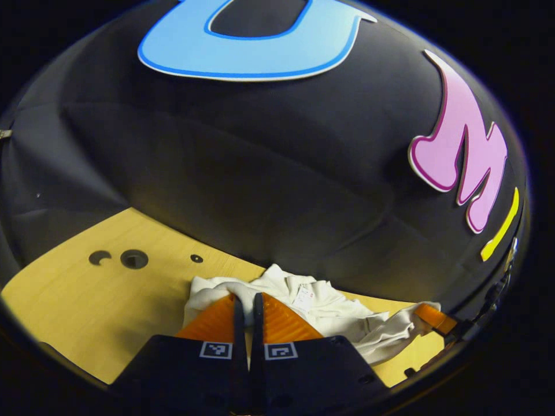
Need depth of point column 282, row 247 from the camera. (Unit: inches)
11.8 in
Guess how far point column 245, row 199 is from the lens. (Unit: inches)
10.0 in
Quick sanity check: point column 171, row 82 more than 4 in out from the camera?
yes
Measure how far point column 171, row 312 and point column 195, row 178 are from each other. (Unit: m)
0.229 m
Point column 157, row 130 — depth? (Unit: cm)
20.1 cm
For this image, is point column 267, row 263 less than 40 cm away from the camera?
yes
